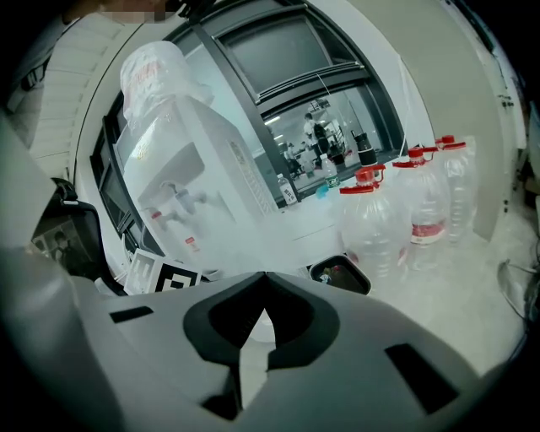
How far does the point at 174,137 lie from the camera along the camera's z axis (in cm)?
17.7

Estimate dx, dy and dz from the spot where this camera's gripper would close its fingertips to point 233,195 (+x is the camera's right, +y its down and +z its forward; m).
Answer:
(-0.056, -0.082, 0.114)

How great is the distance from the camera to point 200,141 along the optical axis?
7.23 inches

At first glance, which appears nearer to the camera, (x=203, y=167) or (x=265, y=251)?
(x=203, y=167)

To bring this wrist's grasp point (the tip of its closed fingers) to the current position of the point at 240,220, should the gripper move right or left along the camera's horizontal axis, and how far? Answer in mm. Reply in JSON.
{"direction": "left", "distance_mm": 45}

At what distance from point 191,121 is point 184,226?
0.229m

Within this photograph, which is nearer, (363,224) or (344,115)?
(363,224)

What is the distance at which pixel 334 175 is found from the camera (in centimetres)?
55.0

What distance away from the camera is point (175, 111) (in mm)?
162

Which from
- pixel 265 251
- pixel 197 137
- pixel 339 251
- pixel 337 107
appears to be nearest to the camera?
pixel 197 137

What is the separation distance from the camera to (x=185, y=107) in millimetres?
160

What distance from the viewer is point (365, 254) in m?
0.370

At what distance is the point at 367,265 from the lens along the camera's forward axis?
14.78 inches

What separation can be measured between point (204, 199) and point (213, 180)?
5.5cm

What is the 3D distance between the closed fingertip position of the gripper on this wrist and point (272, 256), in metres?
0.179

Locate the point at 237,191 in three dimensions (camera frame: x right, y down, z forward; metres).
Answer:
(-0.056, -0.036, 0.225)

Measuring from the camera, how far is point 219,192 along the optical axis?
217 millimetres

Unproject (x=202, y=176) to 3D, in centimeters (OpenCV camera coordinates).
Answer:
(-13.0, -6.8, 22.9)

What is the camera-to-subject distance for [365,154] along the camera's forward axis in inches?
21.60

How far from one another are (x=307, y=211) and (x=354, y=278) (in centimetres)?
38.6

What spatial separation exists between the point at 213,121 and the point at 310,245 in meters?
0.620

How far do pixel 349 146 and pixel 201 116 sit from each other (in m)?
1.346

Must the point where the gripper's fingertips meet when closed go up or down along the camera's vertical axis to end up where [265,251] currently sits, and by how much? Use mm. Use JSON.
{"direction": "down", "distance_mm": 28}

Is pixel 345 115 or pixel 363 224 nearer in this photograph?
pixel 363 224

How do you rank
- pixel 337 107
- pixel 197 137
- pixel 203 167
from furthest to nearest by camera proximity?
1. pixel 337 107
2. pixel 203 167
3. pixel 197 137

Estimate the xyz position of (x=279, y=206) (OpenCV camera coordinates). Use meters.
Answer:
(0.078, -0.038, 0.889)

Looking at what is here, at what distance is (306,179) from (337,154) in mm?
338
